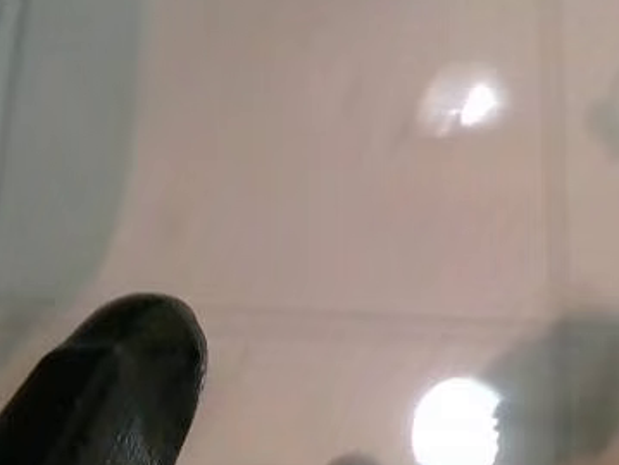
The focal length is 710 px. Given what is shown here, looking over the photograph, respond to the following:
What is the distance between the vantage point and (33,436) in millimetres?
67

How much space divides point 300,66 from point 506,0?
25.9 centimetres

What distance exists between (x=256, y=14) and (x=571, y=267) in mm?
476

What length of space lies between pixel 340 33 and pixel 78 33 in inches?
12.22

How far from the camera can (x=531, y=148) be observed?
773mm

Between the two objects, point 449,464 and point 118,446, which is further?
point 449,464

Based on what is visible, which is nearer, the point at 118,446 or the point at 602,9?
the point at 118,446

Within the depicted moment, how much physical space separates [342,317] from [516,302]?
0.599ft

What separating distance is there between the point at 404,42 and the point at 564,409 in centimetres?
45.5

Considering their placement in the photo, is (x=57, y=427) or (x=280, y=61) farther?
(x=280, y=61)

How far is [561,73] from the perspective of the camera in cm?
80.0

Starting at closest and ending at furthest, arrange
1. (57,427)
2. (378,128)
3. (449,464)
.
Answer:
(57,427) → (449,464) → (378,128)

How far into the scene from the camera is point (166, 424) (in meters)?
0.090

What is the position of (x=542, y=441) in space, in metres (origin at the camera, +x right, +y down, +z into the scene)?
(0.231, 0.208, 0.668)

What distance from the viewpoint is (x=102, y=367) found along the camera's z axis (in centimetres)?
7.5

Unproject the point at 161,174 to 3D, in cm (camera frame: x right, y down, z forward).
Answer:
(-16.6, -6.4, 80.6)

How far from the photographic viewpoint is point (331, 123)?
81.4 cm

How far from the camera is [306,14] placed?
33.63 inches

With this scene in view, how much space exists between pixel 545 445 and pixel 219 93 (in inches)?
20.93

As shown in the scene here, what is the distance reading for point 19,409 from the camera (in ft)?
0.233

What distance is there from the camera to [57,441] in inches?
2.58

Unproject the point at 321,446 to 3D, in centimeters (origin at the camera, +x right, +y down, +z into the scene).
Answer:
(1.3, 21.1, 67.8)

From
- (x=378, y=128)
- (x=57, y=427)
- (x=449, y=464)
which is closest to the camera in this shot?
(x=57, y=427)
